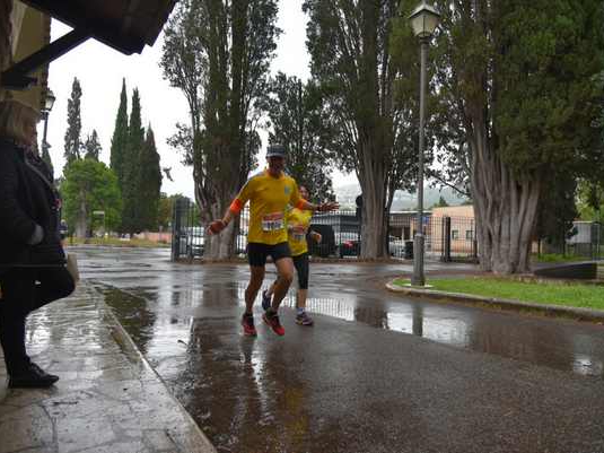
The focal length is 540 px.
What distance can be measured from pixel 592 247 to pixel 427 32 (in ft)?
85.3

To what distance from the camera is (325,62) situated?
77.5 feet

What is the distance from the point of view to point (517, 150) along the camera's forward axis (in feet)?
44.9

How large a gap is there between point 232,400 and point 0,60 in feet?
11.6

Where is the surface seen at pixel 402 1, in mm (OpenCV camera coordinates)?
(3020, -6750, 16082)

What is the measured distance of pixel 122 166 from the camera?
69.1 metres

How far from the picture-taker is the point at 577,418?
10.4ft

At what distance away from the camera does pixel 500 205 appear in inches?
600

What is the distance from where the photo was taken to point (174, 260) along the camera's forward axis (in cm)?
2332

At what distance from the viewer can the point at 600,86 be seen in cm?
1223

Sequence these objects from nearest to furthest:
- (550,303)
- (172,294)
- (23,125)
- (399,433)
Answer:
1. (399,433)
2. (23,125)
3. (550,303)
4. (172,294)

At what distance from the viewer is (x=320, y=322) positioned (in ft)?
22.2

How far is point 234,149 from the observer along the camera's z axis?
2290 cm

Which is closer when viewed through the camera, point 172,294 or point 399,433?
point 399,433

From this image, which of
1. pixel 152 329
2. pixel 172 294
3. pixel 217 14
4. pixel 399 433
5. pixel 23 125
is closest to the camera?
pixel 399 433

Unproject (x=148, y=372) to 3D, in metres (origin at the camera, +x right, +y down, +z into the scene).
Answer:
(-1.12, 1.06, 3.95)

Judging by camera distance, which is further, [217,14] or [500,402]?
[217,14]

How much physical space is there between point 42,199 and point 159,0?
2077 mm

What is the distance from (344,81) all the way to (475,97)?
9.76 meters

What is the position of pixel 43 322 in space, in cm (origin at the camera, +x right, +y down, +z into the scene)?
(-284, 105, 598)

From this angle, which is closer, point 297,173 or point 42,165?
point 42,165

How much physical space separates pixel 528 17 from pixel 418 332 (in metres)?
10.5

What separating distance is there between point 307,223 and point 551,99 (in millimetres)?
9117
